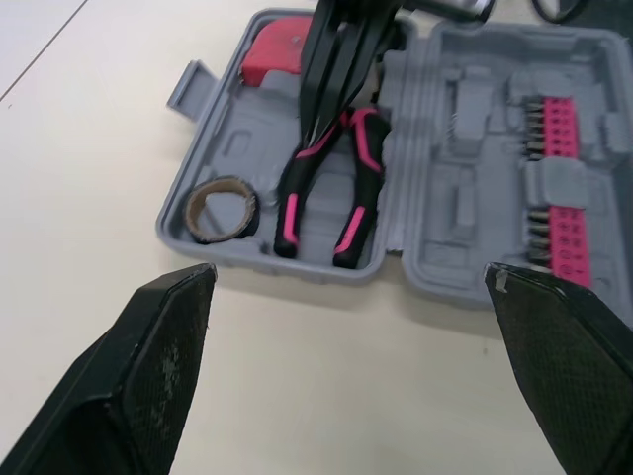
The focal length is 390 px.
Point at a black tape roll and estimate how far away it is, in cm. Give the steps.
Location: (235, 185)
Edges: (184, 216), (258, 201)
Size in pixels = √((258 − 184)² + (216 − 201)²) = 76 px
Physical size ≈ 4.1 cm
Distance from the camera = focal length × physical size ÷ size in pixels = 390 × 4.1 ÷ 76 = 21.0 cm
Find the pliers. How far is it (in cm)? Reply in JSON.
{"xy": [368, 128], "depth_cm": 22.2}
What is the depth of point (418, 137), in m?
0.220
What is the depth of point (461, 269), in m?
0.192
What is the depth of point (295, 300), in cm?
19.8
